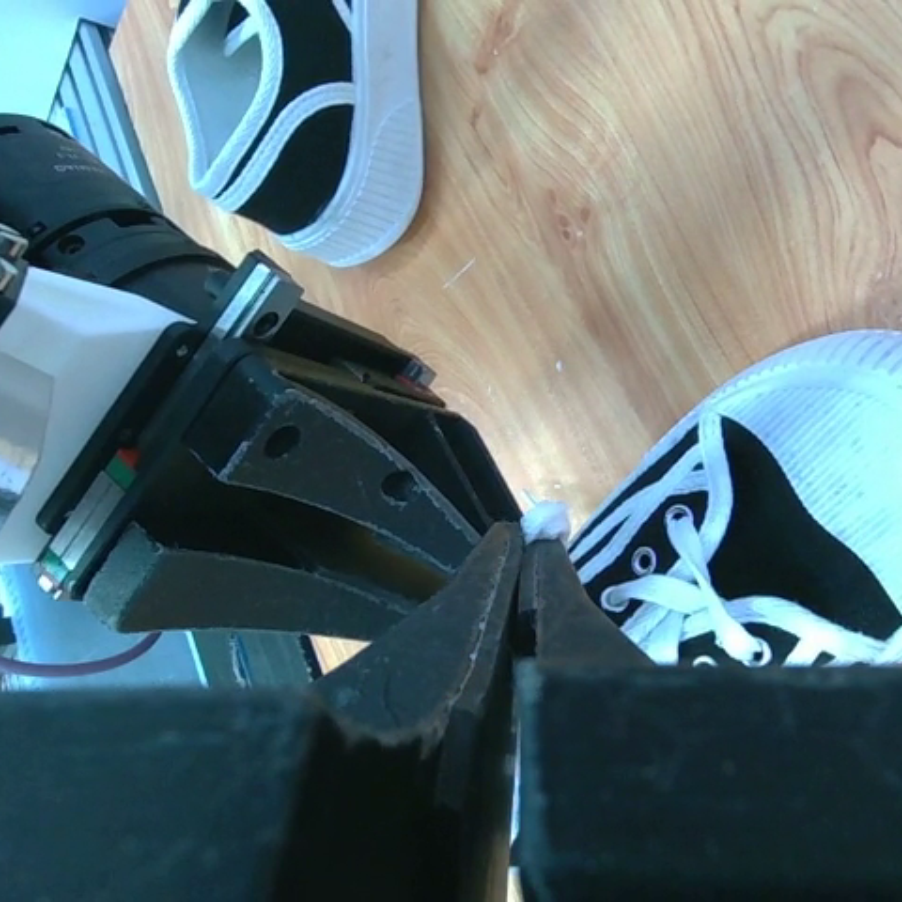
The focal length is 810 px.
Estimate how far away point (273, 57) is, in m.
0.313
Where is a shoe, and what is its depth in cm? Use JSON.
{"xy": [292, 70], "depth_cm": 32.0}
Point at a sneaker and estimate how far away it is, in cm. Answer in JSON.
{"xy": [822, 521], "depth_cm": 20.8}
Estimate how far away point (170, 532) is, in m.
0.157
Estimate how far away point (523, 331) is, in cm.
33.1
